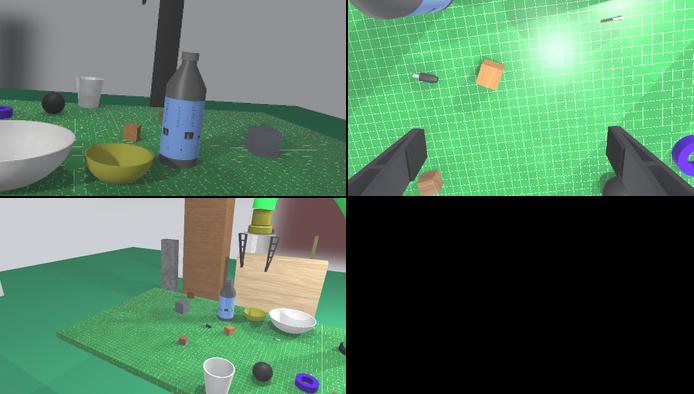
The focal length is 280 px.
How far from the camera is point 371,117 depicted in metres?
0.43

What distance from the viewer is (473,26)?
1.235 ft

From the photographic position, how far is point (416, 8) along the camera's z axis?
257mm

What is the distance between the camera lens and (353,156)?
17.91 inches

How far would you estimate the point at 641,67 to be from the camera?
38.9cm

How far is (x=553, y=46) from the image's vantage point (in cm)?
38.3

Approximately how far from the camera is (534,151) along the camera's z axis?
1.447 feet
